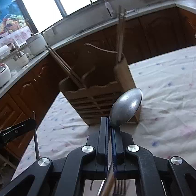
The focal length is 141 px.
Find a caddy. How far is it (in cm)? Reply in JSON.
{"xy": [95, 96], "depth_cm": 26.6}
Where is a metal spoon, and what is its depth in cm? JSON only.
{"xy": [126, 107], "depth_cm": 10.1}
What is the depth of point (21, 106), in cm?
101.3
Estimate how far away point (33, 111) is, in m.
1.124
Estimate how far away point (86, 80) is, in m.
0.258
